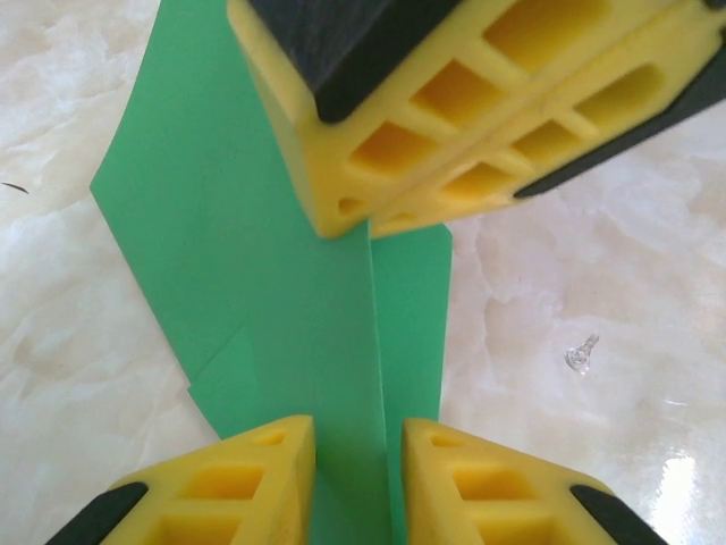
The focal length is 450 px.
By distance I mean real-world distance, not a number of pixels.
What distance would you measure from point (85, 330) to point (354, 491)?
3.93 inches

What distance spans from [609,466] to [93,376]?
0.148 meters

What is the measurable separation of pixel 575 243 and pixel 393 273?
0.064 meters

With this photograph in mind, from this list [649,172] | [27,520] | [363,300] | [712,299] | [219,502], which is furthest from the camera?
[649,172]

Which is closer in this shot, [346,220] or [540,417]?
[346,220]

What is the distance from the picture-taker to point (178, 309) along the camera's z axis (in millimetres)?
134

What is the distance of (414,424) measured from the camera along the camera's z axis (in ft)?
0.283

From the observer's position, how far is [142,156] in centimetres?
14.5

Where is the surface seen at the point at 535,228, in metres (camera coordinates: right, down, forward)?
(0.062, -0.016, 0.154)

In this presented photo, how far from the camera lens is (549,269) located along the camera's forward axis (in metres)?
0.146

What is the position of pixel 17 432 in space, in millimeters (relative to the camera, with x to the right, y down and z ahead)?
(-96, 44, 125)

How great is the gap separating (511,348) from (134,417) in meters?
0.112

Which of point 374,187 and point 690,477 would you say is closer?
point 374,187

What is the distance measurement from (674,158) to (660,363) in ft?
0.284

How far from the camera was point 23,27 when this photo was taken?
216 millimetres

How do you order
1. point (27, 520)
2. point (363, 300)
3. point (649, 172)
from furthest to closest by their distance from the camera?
point (649, 172) > point (27, 520) > point (363, 300)

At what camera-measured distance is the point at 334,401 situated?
9.3 cm

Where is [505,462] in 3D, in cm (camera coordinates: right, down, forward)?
(2.4, 3.0, 7.1)

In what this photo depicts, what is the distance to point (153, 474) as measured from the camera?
0.220ft

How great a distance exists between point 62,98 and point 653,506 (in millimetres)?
256

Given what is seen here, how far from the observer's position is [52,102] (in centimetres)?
19.0

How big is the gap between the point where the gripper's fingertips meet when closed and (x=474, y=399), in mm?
47

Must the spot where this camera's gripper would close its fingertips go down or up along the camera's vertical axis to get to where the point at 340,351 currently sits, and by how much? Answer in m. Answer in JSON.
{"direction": "up", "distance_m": 0.019}

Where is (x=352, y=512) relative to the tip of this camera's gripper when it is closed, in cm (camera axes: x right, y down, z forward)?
(-0.2, 1.7, 0.2)

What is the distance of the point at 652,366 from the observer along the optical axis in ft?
0.427

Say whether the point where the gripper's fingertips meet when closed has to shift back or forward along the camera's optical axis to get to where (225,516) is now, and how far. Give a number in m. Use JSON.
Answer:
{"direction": "back", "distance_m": 0.035}

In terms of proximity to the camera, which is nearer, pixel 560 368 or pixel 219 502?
pixel 219 502
